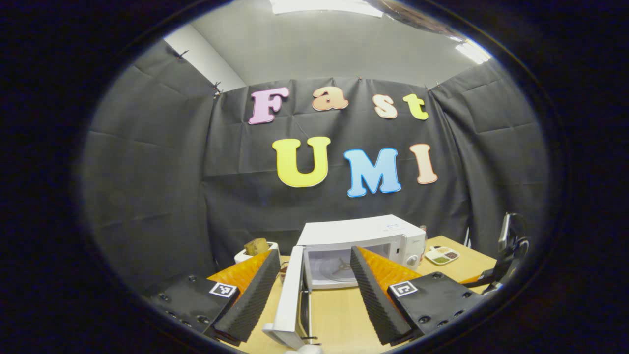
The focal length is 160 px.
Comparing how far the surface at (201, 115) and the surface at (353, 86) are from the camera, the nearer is the surface at (201, 115).
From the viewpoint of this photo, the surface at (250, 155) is 91.3 cm away.
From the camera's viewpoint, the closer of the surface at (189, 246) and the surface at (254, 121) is the surface at (189, 246).
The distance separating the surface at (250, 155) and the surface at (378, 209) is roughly 87.7 cm.
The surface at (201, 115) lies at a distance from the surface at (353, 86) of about 118.9 cm.
